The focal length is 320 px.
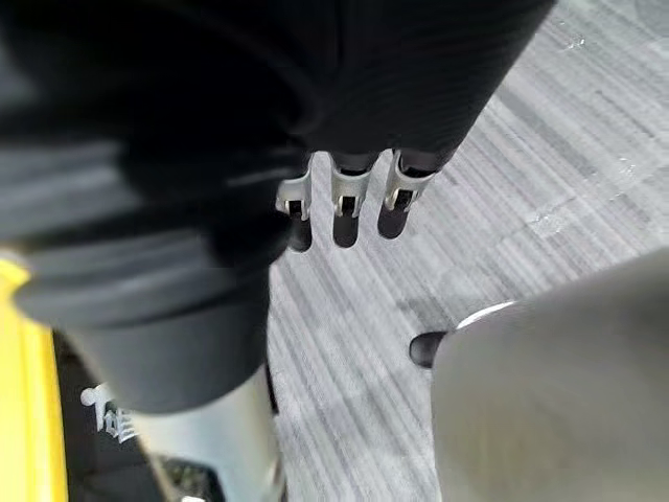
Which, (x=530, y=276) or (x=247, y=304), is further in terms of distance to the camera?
(x=530, y=276)

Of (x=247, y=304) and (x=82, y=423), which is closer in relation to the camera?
(x=247, y=304)

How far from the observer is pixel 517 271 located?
1.833 ft

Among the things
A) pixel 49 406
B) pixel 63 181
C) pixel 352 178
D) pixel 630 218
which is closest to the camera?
pixel 63 181

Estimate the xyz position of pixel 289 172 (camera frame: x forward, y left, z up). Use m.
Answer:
(0.062, 0.007, 0.018)

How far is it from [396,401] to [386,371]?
5.0cm

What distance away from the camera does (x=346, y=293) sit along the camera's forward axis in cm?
63.2

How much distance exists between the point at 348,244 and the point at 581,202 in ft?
1.975

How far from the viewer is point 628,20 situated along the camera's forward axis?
63.7 cm

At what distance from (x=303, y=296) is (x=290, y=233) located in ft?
1.950

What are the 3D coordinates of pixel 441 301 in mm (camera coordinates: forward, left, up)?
(578, -215, -68)

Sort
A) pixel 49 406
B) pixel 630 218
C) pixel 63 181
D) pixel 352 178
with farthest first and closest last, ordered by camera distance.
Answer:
pixel 630 218
pixel 49 406
pixel 352 178
pixel 63 181

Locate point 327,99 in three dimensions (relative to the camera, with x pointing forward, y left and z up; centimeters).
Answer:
(6.1, -0.1, 3.2)

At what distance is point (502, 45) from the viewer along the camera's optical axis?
0.058 metres

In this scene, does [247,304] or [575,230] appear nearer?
[247,304]

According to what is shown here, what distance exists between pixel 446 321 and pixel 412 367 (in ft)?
0.336

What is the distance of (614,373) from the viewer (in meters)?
0.136

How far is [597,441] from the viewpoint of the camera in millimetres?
133

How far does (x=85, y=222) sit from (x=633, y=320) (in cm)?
14.5

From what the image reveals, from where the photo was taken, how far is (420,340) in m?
0.558

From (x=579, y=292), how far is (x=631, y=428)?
0.057m

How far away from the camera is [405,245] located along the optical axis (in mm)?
628

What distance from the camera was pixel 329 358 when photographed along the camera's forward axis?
605 millimetres
